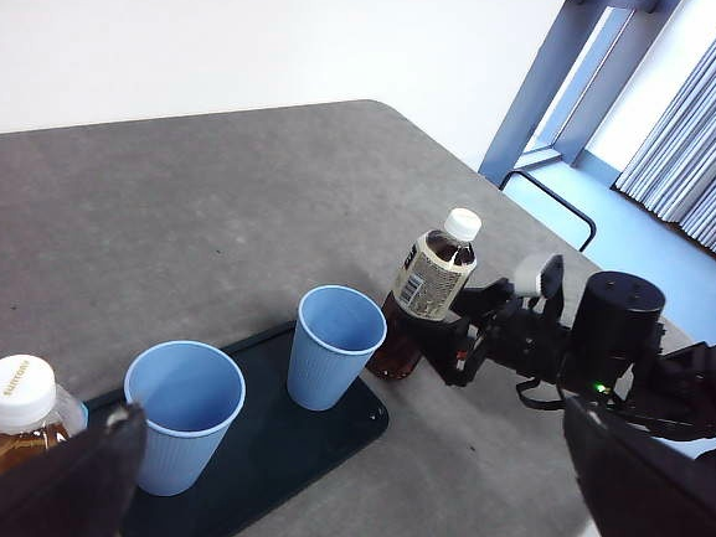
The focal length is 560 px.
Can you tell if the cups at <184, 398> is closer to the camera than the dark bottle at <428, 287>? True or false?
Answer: true
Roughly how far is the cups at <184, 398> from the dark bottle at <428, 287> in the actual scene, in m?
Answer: Around 0.242 m.
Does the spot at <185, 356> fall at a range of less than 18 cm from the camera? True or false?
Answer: false
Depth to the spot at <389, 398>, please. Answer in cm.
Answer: 61.0 cm.
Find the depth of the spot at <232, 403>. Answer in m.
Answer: The spot at <232, 403> sits about 0.424 m away.
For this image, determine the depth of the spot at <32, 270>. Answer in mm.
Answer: That's 579 mm.
